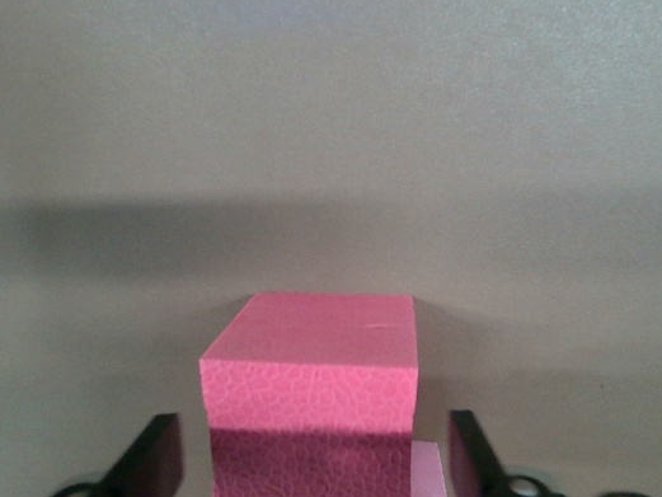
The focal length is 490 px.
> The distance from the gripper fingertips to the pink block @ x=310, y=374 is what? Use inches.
1.6 inches
